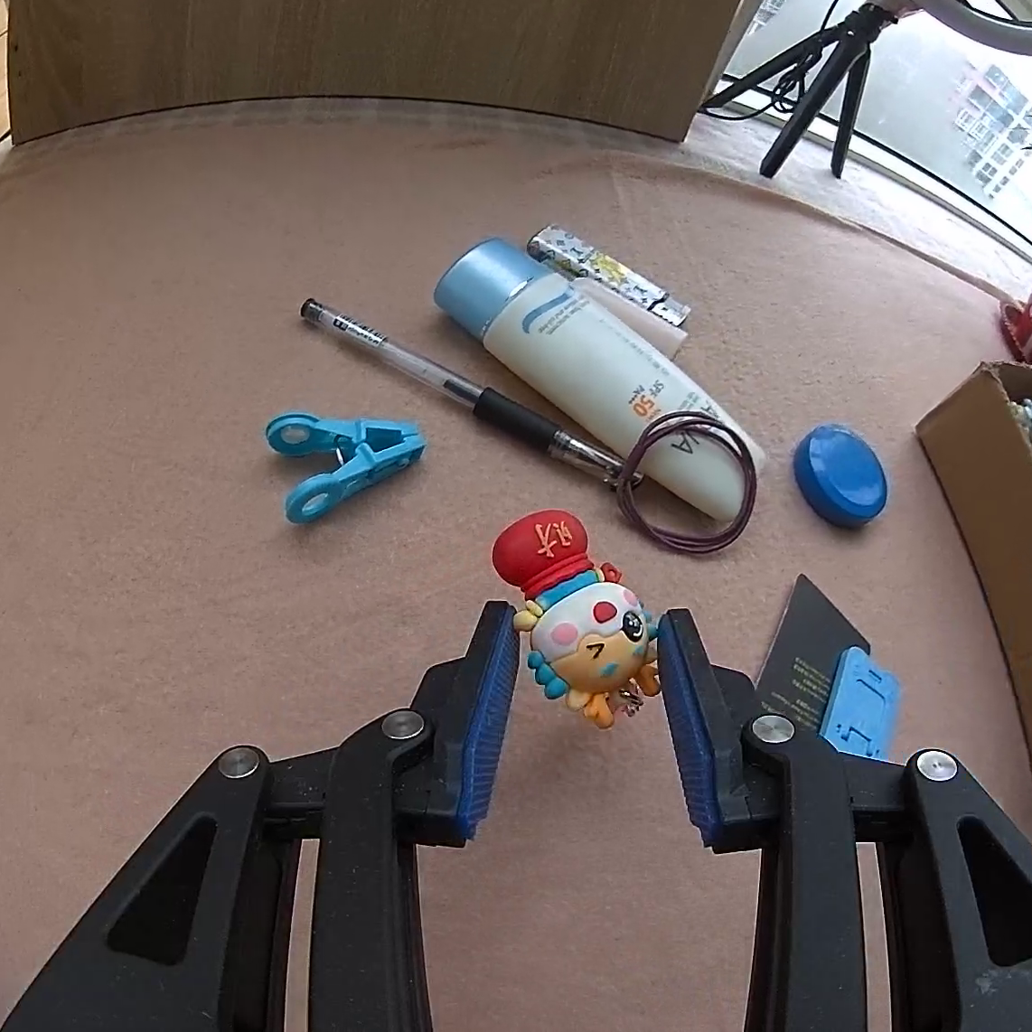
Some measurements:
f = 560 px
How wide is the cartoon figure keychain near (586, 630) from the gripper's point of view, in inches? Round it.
approximately 1 inch
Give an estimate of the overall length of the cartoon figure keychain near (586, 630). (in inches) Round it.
approximately 2 inches
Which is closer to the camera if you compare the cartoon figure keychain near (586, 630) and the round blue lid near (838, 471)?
the cartoon figure keychain
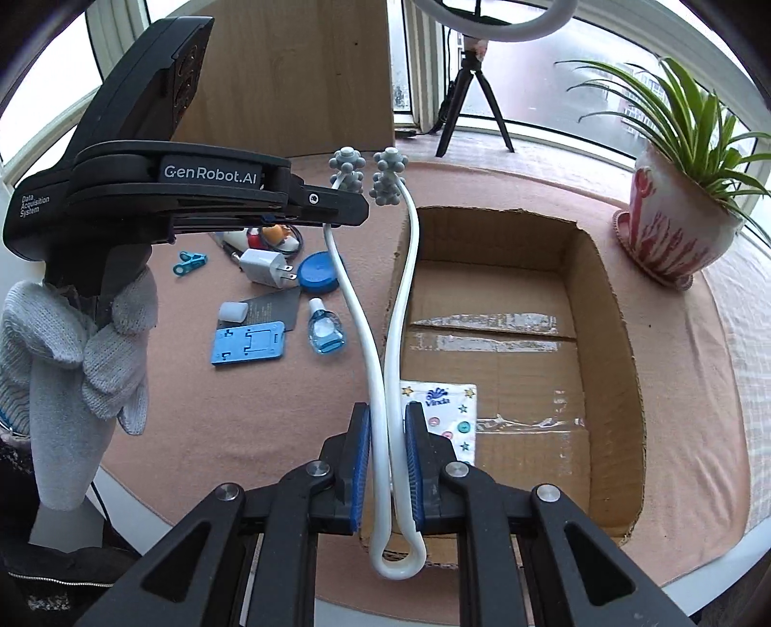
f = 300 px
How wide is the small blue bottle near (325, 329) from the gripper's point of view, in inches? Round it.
approximately 1 inch
